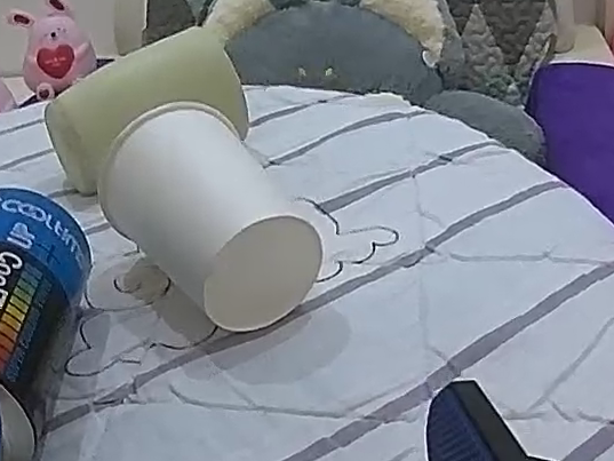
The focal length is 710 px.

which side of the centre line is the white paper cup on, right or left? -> left
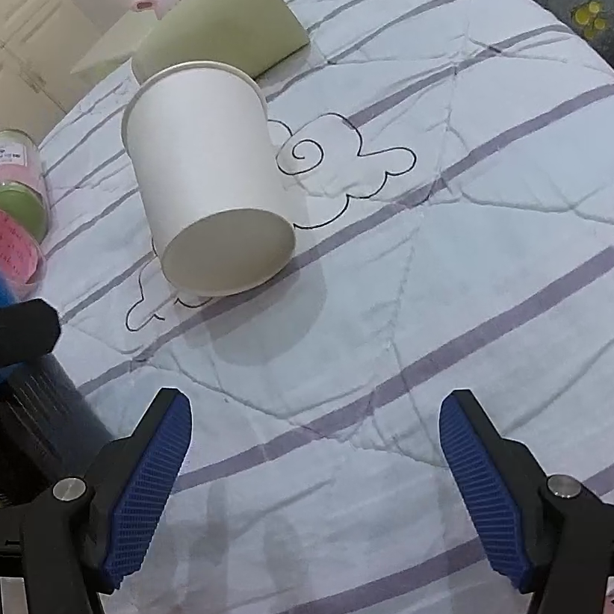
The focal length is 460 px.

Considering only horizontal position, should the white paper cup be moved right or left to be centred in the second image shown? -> right
